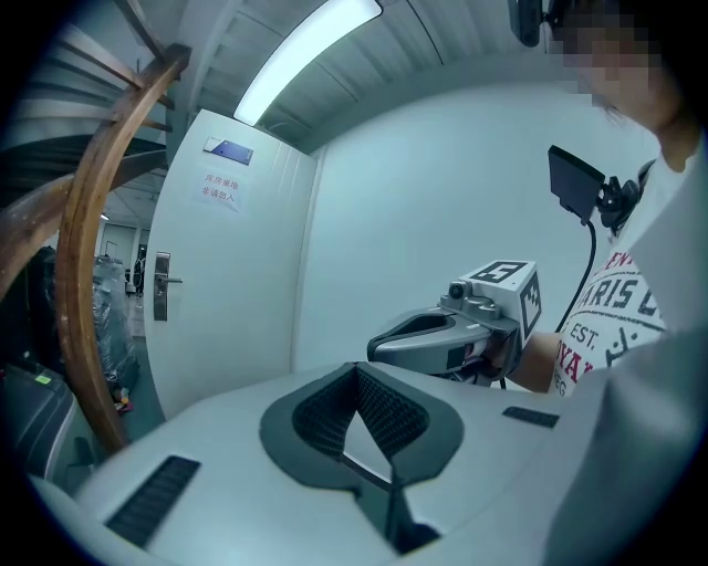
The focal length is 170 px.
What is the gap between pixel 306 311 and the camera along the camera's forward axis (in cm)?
105.8

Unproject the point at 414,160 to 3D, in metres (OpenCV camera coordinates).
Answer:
(0.302, -0.624, 0.709)

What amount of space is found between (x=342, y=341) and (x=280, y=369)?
57.1 centimetres

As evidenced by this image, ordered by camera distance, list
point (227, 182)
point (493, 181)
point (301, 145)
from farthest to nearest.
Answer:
point (301, 145), point (227, 182), point (493, 181)

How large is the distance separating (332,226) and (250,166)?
0.64 metres

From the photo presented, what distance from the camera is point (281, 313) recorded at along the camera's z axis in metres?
1.05

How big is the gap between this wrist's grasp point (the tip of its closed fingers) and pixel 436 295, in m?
0.63

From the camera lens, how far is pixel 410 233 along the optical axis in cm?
71.7

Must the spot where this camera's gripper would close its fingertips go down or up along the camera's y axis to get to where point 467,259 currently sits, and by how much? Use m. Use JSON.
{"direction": "up", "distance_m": 0.150}

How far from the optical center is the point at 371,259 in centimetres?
82.3

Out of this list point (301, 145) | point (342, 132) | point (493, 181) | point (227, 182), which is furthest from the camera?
point (301, 145)

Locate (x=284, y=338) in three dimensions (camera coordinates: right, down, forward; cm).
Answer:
(-48.2, 38.3, 107.6)

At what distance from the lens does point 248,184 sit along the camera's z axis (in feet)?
2.66

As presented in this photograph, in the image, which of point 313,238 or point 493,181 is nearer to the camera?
point 493,181

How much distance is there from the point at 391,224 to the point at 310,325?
0.77 metres

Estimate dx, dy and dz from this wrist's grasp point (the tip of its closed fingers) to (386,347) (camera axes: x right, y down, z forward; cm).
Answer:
(1.7, -0.2, 1.7)

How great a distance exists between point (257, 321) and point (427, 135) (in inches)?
56.72

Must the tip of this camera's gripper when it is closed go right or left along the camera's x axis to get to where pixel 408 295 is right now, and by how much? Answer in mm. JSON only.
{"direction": "right", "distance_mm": 229}

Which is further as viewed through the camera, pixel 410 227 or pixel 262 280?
pixel 262 280

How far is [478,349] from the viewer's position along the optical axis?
12.6cm

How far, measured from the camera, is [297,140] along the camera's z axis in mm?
1325

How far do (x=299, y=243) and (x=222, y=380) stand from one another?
3.340ft

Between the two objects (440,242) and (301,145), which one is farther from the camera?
(301,145)

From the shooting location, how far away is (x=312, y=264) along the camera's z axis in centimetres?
105.1

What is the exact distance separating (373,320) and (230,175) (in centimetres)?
113.6

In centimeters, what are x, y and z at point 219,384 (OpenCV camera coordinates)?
(-81.8, 61.2, 75.7)

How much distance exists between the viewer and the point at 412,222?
715 millimetres
